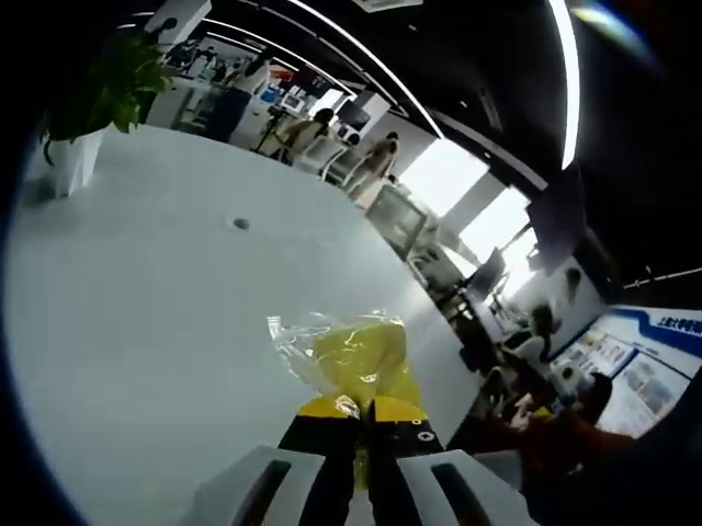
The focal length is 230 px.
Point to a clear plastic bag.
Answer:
(349, 356)

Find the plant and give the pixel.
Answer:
(93, 105)

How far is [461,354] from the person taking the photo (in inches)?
28.34

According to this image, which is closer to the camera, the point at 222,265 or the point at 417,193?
the point at 222,265

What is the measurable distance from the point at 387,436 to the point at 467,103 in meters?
3.940

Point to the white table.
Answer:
[131, 296]

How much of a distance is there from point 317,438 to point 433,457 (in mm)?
40

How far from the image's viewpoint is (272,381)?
0.270 m

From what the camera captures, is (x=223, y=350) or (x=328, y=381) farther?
(x=223, y=350)

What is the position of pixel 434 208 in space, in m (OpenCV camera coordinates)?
(1.382, -1.429, 4.145)

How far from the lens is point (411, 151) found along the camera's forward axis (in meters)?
4.323

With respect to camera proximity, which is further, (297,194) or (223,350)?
(297,194)

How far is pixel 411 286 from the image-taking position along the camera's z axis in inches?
32.38

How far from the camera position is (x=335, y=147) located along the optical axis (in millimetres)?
2136

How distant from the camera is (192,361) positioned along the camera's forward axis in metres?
0.208

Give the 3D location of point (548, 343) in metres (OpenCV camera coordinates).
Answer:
(1.287, 0.416, 1.184)

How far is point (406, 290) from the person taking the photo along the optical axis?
763mm

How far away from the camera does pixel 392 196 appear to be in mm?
1413

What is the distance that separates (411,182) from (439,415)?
4.655 meters

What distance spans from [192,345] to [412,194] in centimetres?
466.4
